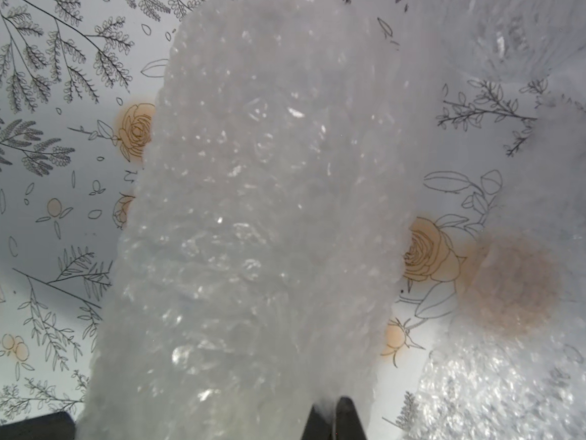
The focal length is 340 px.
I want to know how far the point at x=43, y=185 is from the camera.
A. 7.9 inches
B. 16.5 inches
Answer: A. 7.9 inches
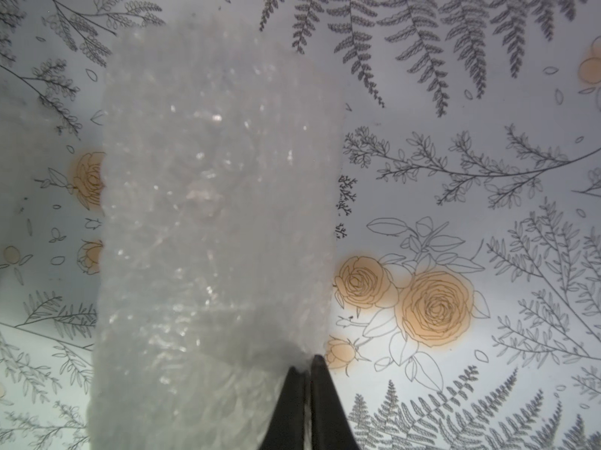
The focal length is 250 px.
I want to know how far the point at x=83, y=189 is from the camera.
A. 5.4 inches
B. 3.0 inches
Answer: A. 5.4 inches
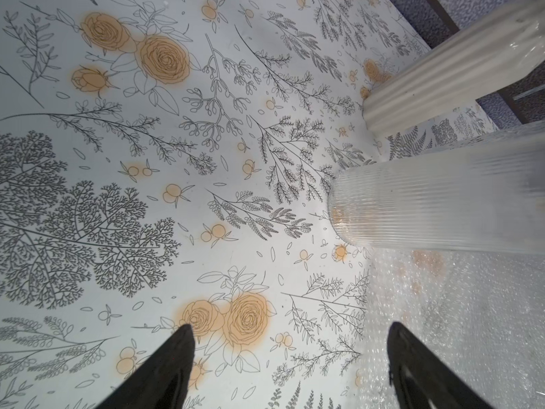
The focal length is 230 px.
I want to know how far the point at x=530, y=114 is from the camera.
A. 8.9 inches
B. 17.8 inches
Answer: B. 17.8 inches
